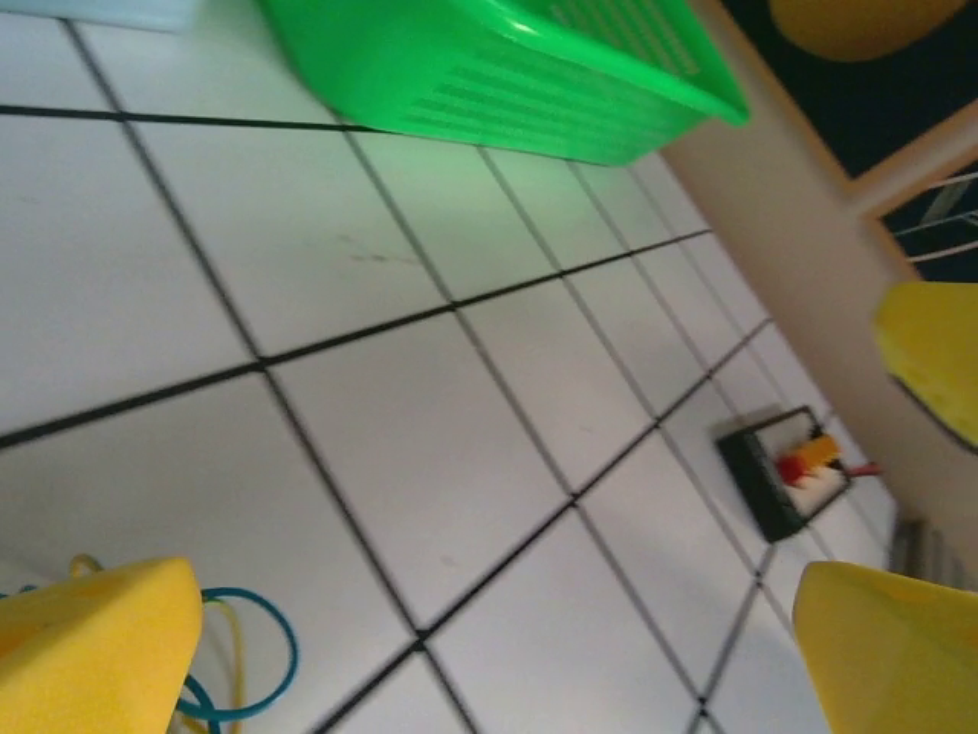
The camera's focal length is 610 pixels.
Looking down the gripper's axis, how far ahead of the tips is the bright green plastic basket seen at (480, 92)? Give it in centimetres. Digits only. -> 24.1
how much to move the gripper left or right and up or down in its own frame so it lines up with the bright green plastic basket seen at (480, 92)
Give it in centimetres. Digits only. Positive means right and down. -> [-0.5, -6.3]
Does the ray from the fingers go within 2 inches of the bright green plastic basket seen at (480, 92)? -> nope
